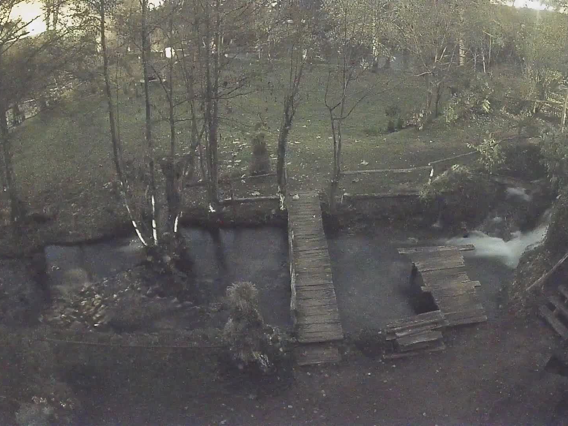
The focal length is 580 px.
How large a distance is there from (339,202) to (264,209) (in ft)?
6.88

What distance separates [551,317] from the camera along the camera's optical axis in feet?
33.9

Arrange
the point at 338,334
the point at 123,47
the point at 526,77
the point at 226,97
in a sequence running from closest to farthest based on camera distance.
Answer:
the point at 338,334 < the point at 226,97 < the point at 123,47 < the point at 526,77

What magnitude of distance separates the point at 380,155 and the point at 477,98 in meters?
5.51

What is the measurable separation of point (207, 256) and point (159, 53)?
6.71m

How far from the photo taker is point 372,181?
17.3 metres

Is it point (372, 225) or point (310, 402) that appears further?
point (372, 225)

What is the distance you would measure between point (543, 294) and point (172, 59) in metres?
9.36

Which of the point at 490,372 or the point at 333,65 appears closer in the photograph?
the point at 490,372

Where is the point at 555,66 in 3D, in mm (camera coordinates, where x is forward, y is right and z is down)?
(18546, 8863, -4777)

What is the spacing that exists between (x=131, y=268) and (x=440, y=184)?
818cm

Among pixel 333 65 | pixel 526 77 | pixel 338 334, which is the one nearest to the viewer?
pixel 338 334

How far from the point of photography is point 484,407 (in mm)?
8583

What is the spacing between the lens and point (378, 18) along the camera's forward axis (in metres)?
20.6

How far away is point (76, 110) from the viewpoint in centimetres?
2247

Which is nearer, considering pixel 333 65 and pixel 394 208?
pixel 394 208

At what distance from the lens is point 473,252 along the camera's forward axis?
44.5ft

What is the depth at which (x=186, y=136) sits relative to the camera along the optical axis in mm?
21510

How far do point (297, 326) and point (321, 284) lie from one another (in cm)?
145

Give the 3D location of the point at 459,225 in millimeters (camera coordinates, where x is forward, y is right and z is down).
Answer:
(15021, 4602, 326)

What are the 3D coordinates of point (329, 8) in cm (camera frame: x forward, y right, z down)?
(2101, 167, -742)

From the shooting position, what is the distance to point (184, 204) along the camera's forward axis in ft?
53.6

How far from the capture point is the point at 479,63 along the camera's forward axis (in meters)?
24.9
